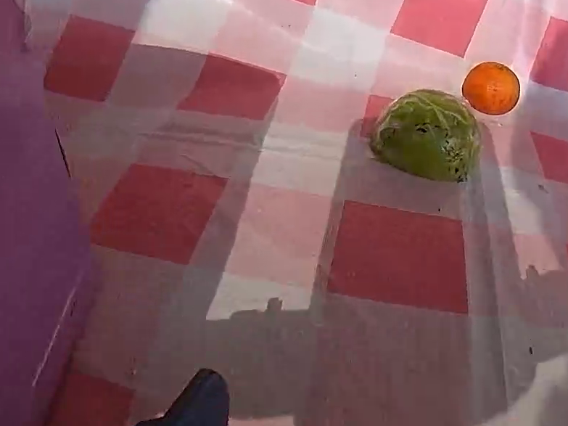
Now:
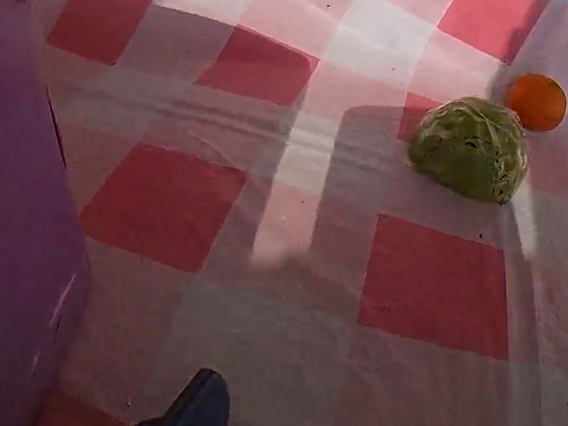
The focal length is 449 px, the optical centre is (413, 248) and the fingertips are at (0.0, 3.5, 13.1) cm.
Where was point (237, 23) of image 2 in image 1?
[209, 51]
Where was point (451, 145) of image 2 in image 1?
[405, 134]
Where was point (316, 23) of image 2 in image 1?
[280, 43]
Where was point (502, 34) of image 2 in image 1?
[451, 29]
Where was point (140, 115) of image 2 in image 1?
[131, 140]
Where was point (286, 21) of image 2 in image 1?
[253, 44]
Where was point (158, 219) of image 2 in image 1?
[153, 224]
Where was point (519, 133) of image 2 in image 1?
[469, 116]
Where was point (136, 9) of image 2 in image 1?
[117, 50]
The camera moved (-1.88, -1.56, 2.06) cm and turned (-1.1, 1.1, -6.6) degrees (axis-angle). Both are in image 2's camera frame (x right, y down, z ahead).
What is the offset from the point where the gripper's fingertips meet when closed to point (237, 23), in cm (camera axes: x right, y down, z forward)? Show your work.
Same point in image 1: (209, 51)
Lens distortion: too large to triangulate
Depth ≈ 22.8 cm
Right of the camera ≈ -10.4 cm
Down from the camera ≈ -13.4 cm
From the fingertips = (right, down, depth) − fingertips = (-10.4, -13.4, 22.8) − (0.0, 3.5, 13.1) = (-10.4, -16.9, 9.7) cm
Between the fingers? no
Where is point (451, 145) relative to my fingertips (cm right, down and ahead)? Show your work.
Same point in image 1: (405, 134)
Lens distortion: small
Corrected for the turn = (405, 134) rotated by (1.1, -1.1, 6.6) degrees = (410, 124)
Parallax in x = 410 − 451 = -41 px
Pixels from centre = 410 − 413 = -3 px
Depth = (focal length × move right − pixels from centre × move ahead) ÷ parallax = (449 × (-1.88) − (-3) × 2.06) ÷ (-41) = (-844.12 − (-6.18)) ÷ (-41) = -837.94 ÷ (-41) = 20.4 cm
Right of the camera = (x − centre x) × depth ÷ focal length = (451 − 413) × 20.4 ÷ 449 = 1.7 cm
Down from the camera = (y − centre y) × depth ÷ focal length = (145 − 248) × 20.4 ÷ 449 = -4.7 cm
From the fingertips = (right, down, depth) − fingertips = (1.7, -4.7, 20.4) − (0.0, 3.5, 13.1) = (1.7, -8.2, 7.3) cm
Between the fingers? no
